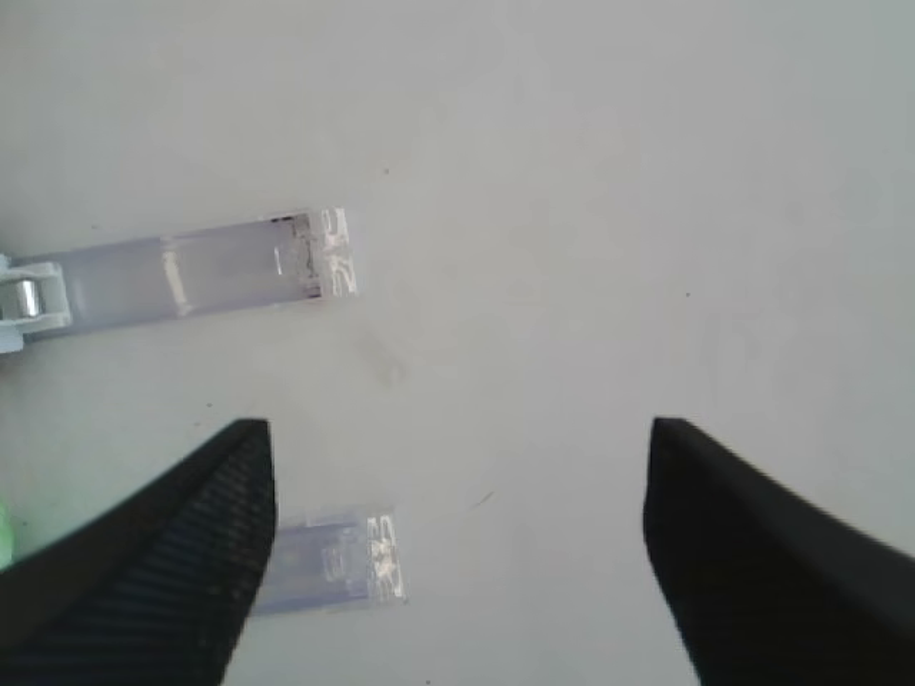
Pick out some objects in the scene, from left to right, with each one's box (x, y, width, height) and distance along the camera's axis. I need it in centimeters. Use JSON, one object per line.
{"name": "green object", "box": [0, 503, 14, 66], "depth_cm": 26.6}
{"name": "white plastic clip", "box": [0, 254, 71, 100], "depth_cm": 26.3}
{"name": "clear plastic strip", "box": [14, 210, 342, 129], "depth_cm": 28.2}

